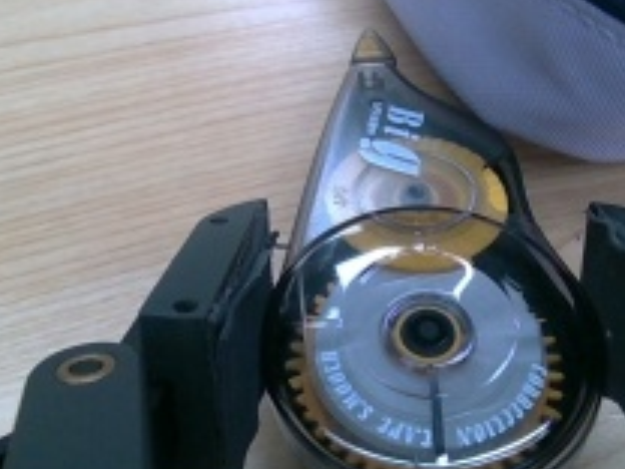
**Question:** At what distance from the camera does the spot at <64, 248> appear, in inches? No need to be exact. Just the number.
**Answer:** 5

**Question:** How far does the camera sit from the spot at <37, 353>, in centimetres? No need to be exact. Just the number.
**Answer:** 12

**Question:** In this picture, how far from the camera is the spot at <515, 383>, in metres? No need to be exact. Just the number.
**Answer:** 0.08

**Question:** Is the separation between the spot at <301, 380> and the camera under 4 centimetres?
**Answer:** no

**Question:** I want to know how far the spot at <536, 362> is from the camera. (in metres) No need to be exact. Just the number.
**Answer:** 0.08

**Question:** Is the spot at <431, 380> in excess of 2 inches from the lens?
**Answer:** yes

